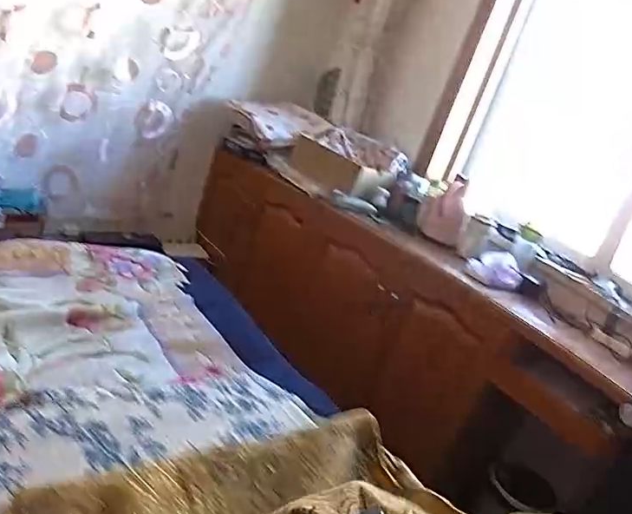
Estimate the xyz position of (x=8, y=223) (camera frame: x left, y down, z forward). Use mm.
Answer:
(1056, -178, 1647)

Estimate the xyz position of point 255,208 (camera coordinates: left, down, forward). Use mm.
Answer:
(232, -191, 2066)

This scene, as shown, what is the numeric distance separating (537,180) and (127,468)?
1.722 m

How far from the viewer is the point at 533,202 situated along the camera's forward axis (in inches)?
69.09

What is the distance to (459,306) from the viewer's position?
139.7 cm

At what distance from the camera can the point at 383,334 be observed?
1568 mm

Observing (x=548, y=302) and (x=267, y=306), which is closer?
(x=548, y=302)

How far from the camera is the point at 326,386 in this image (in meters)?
1.712

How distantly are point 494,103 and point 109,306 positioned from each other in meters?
1.510

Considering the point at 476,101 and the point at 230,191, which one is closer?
the point at 476,101

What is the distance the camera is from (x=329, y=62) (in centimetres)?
237.6

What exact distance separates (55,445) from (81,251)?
3.742ft

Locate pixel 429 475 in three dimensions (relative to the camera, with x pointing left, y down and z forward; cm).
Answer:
(-32.5, 61.2, 140.5)

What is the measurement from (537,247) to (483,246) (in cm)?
17.7

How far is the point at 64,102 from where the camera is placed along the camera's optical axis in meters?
1.800

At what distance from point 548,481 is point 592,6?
66.01 inches

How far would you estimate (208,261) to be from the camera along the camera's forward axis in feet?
7.427

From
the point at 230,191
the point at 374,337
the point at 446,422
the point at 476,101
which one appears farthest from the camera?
the point at 230,191

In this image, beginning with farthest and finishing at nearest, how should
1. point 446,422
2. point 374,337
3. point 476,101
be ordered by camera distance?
point 476,101 > point 374,337 > point 446,422

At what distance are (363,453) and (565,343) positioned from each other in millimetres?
1019

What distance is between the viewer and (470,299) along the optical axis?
4.519ft

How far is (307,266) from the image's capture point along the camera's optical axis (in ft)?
6.012

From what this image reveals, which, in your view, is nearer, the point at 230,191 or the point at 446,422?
the point at 446,422
